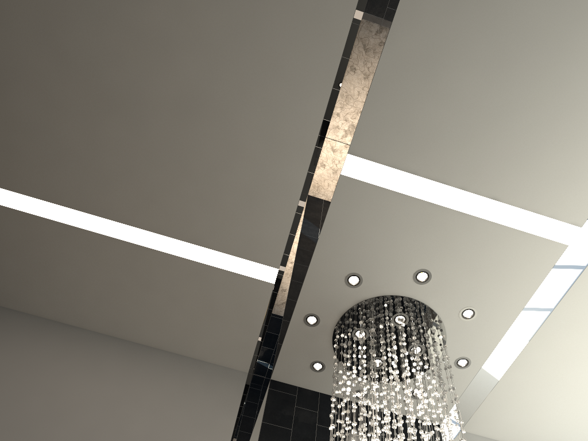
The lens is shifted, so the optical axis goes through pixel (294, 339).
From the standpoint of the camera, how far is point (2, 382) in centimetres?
525

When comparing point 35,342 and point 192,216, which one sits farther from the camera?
point 35,342

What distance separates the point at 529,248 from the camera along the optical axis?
488 centimetres

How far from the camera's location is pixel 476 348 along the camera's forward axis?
5714mm

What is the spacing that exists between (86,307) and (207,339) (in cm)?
148

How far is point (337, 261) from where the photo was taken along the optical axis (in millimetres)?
5189

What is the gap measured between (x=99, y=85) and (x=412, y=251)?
3.27 m

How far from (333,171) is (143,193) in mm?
1895

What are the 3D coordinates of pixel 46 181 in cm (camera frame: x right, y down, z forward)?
(-248, -159, 496)

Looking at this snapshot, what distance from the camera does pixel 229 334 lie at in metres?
5.97

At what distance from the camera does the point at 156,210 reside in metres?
5.04

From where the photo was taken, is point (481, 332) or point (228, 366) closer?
point (481, 332)

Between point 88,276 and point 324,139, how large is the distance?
3.07 meters

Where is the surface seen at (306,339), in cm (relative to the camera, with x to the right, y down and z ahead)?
(15, 0, 589)

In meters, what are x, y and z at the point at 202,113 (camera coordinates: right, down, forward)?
(-0.81, -2.01, 4.39)

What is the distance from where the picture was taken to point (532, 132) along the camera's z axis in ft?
13.8

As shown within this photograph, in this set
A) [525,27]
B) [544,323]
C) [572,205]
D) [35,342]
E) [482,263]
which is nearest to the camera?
[525,27]

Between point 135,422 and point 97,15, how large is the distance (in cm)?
376

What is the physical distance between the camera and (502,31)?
379cm

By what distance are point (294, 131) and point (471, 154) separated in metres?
1.58

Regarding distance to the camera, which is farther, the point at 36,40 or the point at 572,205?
the point at 572,205

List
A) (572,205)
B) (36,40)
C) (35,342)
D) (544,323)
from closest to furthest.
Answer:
(36,40) → (572,205) → (544,323) → (35,342)

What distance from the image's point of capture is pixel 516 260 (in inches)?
196
